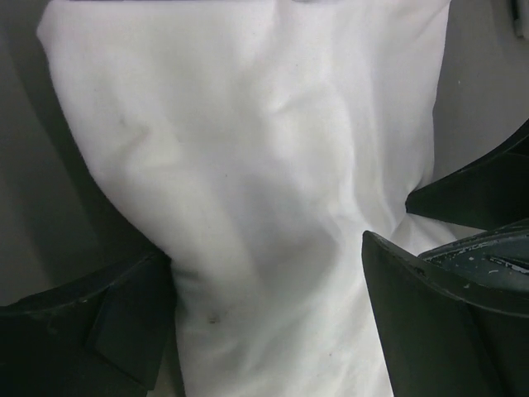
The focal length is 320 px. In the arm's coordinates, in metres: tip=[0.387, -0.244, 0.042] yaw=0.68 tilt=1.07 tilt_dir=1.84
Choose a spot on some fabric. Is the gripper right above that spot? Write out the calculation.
Fabric: pixel (256, 131)
Going straight down, the gripper lands at: (270, 240)
Offset right in the picture ≈ -0.013 m
Offset up in the picture ≈ 0.047 m
Picture right, in the arm's axes = (cos(yaw), sin(yaw)) = (cos(0.68), sin(0.68)) = (0.778, 0.629)
Picture up, in the arm's axes = (-sin(yaw), cos(yaw)) = (-0.629, 0.778)
Move = offset right * picture right + offset up * picture up = -0.013 * (0.778, 0.629) + 0.047 * (-0.629, 0.778) = (-0.040, 0.028) m
Goal = tip + move = (0.387, -0.244) + (-0.040, 0.028) = (0.347, -0.216) m
Length of the move = sqrt((-0.040)^2 + 0.028^2) = 0.049 m
Lined up (within 0.02 m)? 0.049 >= 0.02, so no
